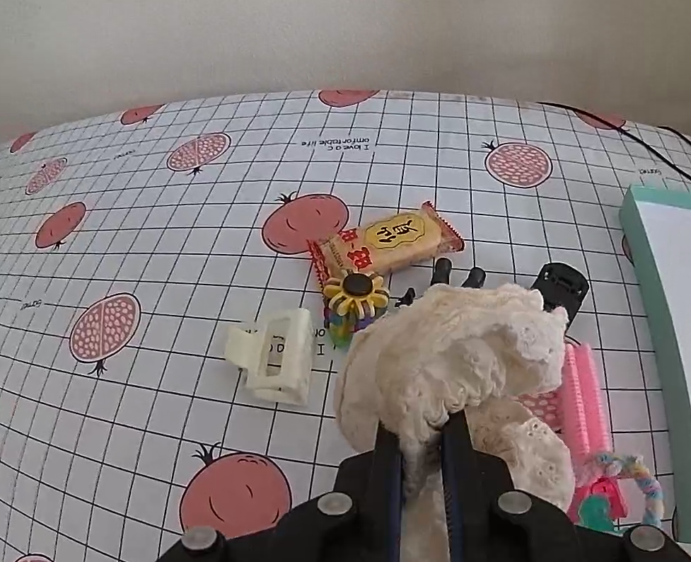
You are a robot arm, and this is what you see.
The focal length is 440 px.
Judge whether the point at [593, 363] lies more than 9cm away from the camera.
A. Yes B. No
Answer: A.
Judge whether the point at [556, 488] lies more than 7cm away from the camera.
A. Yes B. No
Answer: A.
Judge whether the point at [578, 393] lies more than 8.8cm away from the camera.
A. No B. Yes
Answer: B.
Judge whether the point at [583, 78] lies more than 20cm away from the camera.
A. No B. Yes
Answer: B.
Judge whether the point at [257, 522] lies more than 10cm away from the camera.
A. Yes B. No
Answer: A.
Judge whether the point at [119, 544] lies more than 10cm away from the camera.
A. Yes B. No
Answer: A.
